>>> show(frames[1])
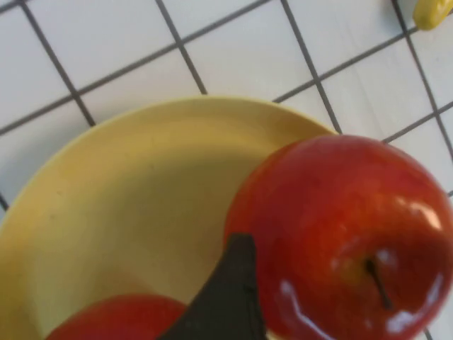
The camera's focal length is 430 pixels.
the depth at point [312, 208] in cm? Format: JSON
{"answer_cm": 11.8}
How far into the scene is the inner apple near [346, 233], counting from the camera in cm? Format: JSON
{"answer_cm": 11.5}
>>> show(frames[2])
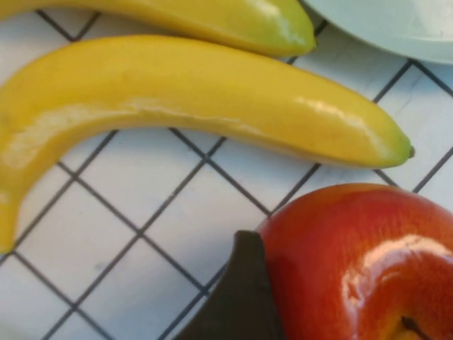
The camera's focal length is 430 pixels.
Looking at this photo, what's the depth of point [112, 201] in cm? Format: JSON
{"answer_cm": 20.1}
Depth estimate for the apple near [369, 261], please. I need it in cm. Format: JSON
{"answer_cm": 9.1}
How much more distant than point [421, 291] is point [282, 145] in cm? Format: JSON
{"answer_cm": 7.8}
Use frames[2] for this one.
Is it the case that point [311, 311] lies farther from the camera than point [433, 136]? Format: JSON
{"answer": false}
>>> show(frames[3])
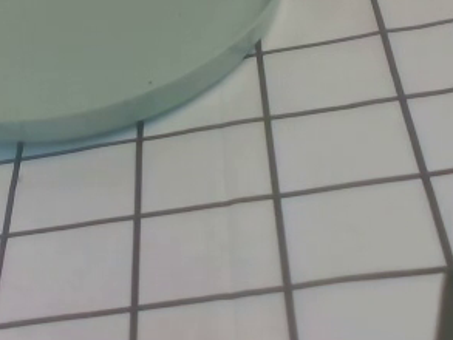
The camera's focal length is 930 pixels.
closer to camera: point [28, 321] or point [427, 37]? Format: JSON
{"answer": "point [28, 321]"}
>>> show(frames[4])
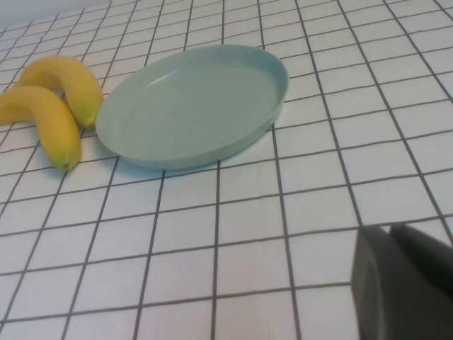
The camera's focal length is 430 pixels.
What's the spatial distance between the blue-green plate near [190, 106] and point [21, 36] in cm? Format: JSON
{"answer_cm": 49.4}
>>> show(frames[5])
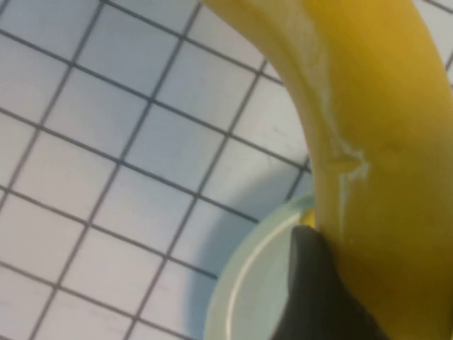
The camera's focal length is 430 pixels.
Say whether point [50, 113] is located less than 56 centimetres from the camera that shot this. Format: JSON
{"answer": true}
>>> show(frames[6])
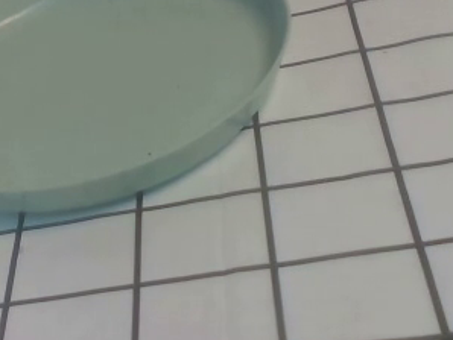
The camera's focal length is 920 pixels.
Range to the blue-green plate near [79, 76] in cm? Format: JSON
{"answer_cm": 44.1}
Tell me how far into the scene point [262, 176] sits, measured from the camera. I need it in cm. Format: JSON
{"answer_cm": 37.0}
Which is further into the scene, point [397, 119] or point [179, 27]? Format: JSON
{"answer": "point [179, 27]"}
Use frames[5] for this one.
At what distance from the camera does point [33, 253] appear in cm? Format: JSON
{"answer_cm": 24.9}
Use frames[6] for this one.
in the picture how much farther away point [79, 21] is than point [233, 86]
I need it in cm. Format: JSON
{"answer_cm": 6.9}
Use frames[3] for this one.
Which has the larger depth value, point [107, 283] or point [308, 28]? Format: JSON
{"answer": "point [308, 28]"}
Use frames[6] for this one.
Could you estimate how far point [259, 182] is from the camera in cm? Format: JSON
{"answer_cm": 36.7}
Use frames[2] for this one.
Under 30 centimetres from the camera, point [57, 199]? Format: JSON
{"answer": true}
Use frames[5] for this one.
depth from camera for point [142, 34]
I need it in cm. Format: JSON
{"answer_cm": 25.6}
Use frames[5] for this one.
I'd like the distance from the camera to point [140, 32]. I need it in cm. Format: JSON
{"answer_cm": 25.6}
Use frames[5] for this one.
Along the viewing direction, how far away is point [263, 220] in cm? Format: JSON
{"answer_cm": 25.3}
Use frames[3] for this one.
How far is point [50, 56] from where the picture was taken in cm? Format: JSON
{"answer_cm": 40.8}
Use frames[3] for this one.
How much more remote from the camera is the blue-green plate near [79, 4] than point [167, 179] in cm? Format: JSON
{"answer_cm": 9.0}
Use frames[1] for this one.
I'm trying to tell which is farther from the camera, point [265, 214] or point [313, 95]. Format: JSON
{"answer": "point [313, 95]"}
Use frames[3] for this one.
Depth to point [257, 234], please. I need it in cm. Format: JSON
{"answer_cm": 31.8}
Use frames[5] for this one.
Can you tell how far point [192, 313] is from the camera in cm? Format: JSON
{"answer_cm": 25.3}
